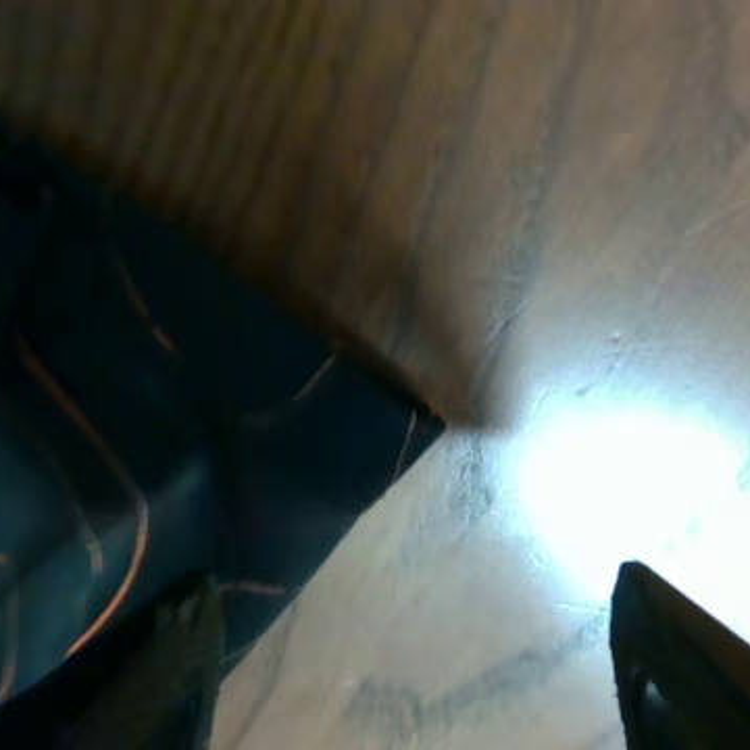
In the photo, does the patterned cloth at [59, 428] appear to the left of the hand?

Yes.

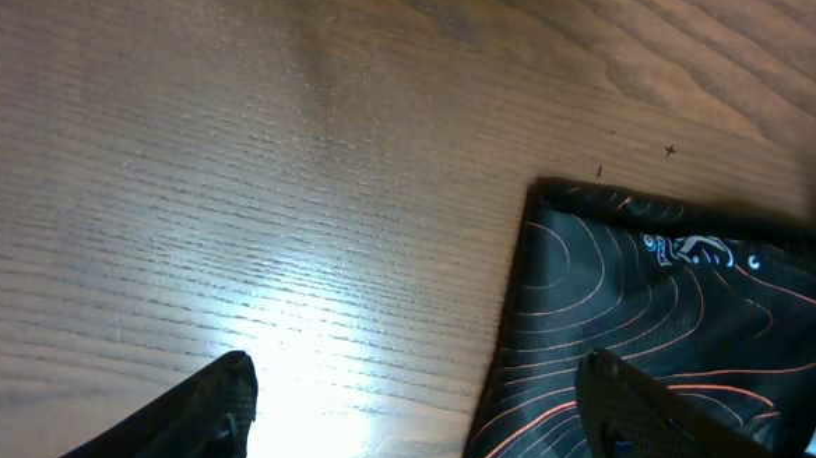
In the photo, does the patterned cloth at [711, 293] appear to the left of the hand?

No.

